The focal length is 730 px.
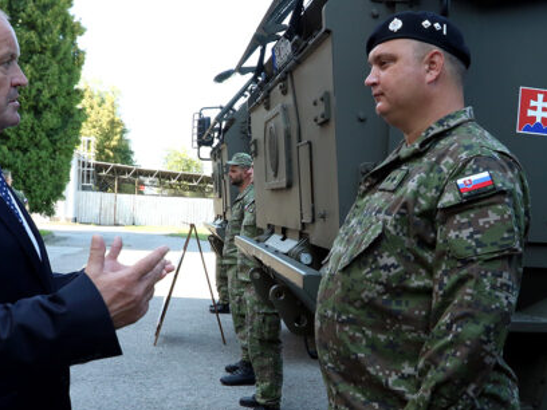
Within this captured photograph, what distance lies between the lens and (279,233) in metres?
4.85

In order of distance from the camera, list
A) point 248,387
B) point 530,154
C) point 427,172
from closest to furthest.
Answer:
1. point 427,172
2. point 530,154
3. point 248,387

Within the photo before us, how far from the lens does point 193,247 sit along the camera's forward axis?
915 inches

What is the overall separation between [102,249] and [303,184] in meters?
2.15

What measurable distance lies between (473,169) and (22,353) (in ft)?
3.76

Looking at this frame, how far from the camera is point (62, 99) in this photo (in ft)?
74.8

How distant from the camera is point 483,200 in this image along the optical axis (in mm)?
1804

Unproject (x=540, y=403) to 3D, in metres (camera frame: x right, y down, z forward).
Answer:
(0.95, 0.70, 2.45)

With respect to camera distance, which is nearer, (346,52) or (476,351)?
(476,351)

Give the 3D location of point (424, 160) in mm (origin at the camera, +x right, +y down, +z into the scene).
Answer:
(421, -126, 2006)

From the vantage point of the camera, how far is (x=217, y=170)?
35.4 ft

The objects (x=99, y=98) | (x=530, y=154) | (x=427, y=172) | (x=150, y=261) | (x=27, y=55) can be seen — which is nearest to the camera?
(x=150, y=261)

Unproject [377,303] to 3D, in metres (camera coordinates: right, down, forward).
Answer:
(0.28, 0.27, 1.95)

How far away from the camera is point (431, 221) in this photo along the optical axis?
190 cm

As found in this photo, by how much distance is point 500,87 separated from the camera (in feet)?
9.05

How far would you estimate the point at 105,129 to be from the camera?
183 ft

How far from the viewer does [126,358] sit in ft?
22.6

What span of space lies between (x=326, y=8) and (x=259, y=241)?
2538 mm

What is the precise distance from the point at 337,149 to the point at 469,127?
0.91m

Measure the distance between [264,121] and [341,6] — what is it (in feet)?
6.31

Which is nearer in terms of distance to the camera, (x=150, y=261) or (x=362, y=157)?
(x=150, y=261)

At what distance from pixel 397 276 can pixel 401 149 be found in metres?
0.42

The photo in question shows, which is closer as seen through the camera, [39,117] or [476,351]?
[476,351]
